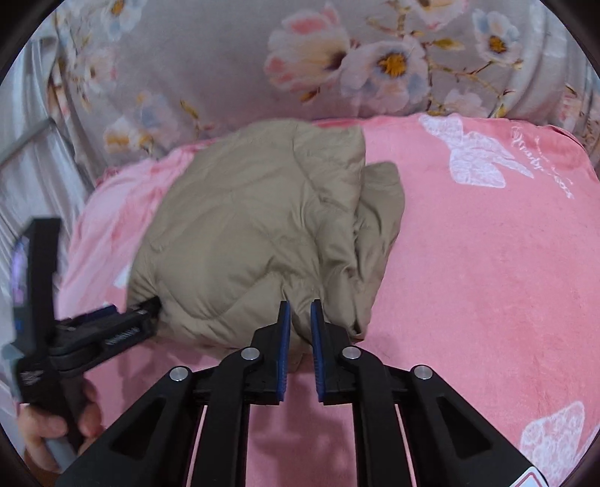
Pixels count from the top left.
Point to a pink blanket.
(469,262)
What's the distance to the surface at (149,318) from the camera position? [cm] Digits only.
14.6
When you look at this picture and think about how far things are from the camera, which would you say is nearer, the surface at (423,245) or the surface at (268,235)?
surface at (268,235)
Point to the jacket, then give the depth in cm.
(254,232), 16.3cm
